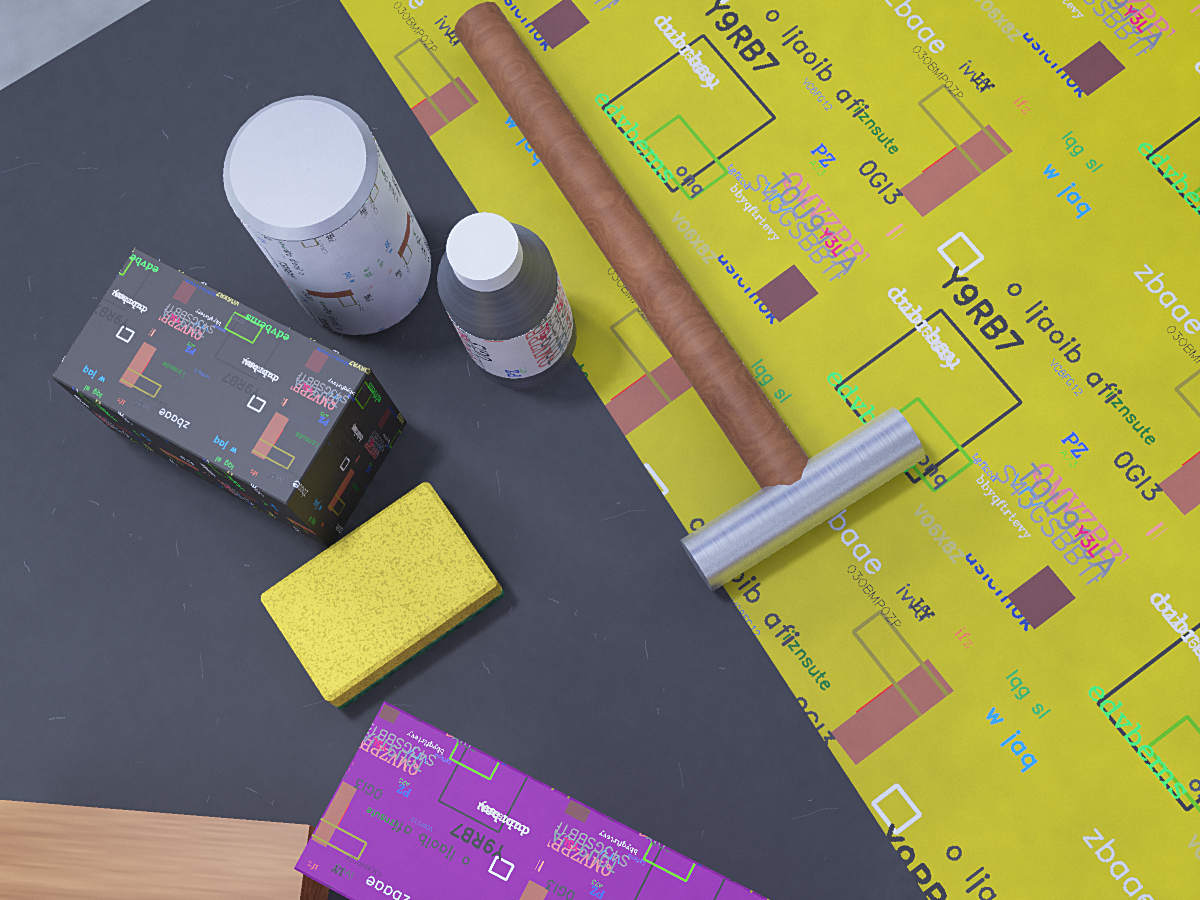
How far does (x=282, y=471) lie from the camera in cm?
85.1

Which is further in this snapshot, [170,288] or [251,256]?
[251,256]

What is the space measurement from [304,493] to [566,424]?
131mm

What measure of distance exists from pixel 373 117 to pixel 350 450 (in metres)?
0.19

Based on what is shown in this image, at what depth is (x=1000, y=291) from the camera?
92.0 centimetres

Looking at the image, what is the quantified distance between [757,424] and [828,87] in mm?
180

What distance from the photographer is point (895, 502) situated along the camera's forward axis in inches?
35.31

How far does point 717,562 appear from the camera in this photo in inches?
34.34

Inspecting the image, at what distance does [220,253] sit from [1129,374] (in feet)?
1.40

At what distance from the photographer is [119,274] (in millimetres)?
887

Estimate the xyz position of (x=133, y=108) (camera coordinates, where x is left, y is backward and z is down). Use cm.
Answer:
(22.9, -99.8, -16.8)

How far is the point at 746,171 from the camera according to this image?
95.1 cm

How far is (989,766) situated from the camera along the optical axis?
0.86 meters

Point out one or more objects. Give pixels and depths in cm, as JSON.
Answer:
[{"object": "can", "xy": [328, 214], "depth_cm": 83.4}, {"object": "bottle", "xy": [506, 301], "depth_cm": 85.0}]

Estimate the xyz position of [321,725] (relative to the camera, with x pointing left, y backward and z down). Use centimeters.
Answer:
(12.3, -89.7, 12.2)

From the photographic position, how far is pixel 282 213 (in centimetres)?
83.6

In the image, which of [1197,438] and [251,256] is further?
[251,256]
